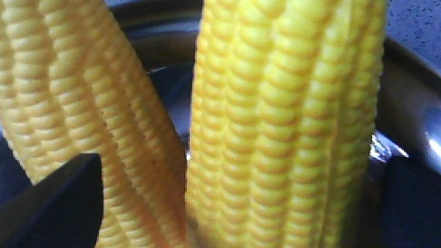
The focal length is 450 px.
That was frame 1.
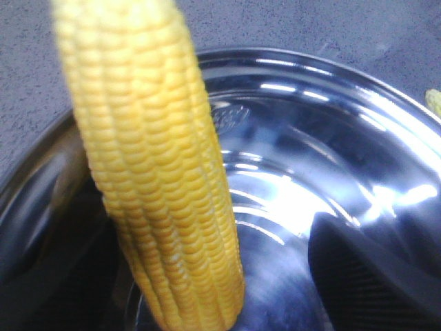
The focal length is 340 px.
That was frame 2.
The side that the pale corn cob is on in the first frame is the right.
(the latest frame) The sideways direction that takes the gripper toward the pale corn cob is left.
